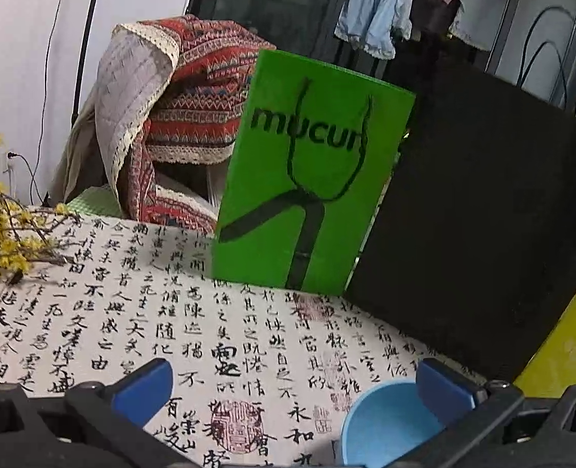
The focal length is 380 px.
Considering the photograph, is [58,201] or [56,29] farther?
[56,29]

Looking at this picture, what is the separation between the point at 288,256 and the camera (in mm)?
474

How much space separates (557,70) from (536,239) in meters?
2.45

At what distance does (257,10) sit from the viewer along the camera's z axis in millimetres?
1673

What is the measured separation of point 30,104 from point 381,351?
1.78 m

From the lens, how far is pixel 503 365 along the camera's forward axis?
0.41 m

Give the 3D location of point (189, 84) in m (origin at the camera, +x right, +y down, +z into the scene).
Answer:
(-0.251, -0.386, 0.903)

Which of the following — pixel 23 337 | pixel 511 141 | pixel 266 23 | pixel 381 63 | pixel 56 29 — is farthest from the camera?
pixel 381 63

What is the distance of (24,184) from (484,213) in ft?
5.88

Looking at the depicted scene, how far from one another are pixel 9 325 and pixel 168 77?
0.67 metres

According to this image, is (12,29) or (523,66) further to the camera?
(523,66)

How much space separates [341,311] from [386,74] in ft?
8.07

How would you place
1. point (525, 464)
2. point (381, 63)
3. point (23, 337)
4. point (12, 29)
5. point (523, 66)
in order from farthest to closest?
1. point (381, 63)
2. point (523, 66)
3. point (12, 29)
4. point (23, 337)
5. point (525, 464)

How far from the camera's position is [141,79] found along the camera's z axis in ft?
2.63

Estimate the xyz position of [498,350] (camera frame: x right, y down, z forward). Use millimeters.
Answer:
(265, 142, 413)

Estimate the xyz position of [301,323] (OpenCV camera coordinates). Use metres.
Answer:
(0.016, 0.105, 0.442)

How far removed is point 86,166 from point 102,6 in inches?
32.87

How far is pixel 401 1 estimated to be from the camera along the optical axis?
6.908 ft

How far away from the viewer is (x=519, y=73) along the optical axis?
1.94 metres

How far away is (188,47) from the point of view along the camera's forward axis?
0.84 m

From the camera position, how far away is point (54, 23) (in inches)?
51.61

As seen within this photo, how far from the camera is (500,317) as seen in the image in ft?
1.32

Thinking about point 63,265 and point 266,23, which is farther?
point 266,23
